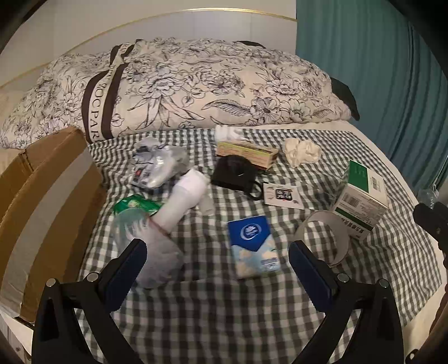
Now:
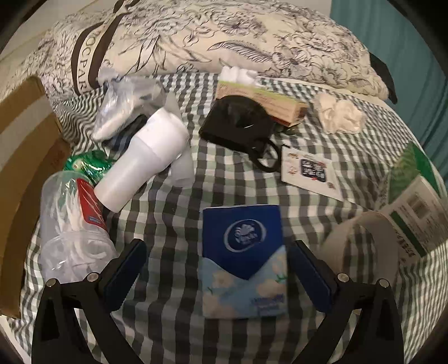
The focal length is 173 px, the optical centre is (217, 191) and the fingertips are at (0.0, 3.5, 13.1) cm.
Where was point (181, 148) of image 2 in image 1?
[205, 192]
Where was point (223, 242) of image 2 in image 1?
[241, 235]
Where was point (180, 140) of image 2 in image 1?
[205, 186]
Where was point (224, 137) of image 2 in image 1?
[227, 182]
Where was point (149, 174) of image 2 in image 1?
[187, 209]
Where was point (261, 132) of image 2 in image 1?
[249, 177]
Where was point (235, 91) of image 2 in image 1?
[230, 150]
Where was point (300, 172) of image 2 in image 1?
[275, 197]
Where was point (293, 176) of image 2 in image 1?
[272, 200]
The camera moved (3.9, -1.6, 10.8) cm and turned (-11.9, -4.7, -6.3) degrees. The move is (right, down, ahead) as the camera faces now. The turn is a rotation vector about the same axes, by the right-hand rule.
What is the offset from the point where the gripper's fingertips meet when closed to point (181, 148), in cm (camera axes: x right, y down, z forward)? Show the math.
Match in image 1: (205, 192)
Lens distortion: small
With the camera's turn undone = (205, 192) rotated by (11.9, 4.7, 6.3) degrees = (221, 155)
Parallax in x = 221 - 181 = 40 px
Pixels from centre = 221 - 217 = 4 px
Depth = (focal length * move right - pixels from centre * move ahead) / parallax = (173 * 3.9 - 4 * 10.8) / 40 = (674.7 - 43.2) / 40 = 631.5 / 40 = 15.8 cm
Right of the camera: about -3.5 cm
Down from the camera: about -4.1 cm
Offset = (right, down, depth) - fingertips = (-3.5, -4.1, 15.8) - (0.0, 3.5, 13.1) = (-3.5, -7.6, 2.7) cm
Between the fingers? no
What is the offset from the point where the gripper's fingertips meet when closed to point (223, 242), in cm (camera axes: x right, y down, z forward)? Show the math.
Match in image 1: (241, 235)
Lens distortion: small
With the camera's turn undone = (241, 235) rotated by (11.9, 4.7, 6.3) degrees = (252, 202)
Parallax in y = 202 - 242 = -40 px
Pixels from centre = 202 - 191 = 11 px
Depth = (focal length * move down - pixels from centre * move ahead) / parallax = (173 * (-1.6) - 11 * 10.8) / (-40) = (-276.8 - 118.8) / (-40) = -395.6 / (-40) = 9.9 cm
Right of the camera = (x - centre x) * depth / focal length = (223 - 217) * 9.9 / 173 = 0.3 cm
Down from the camera = (y - centre y) * depth / focal length = (242 - 191) * 9.9 / 173 = 2.9 cm
Offset = (right, down, depth) - fingertips = (0.3, 2.9, 9.9) - (0.0, 3.5, 13.1) = (0.3, -0.6, -3.2) cm
Between the fingers? maybe
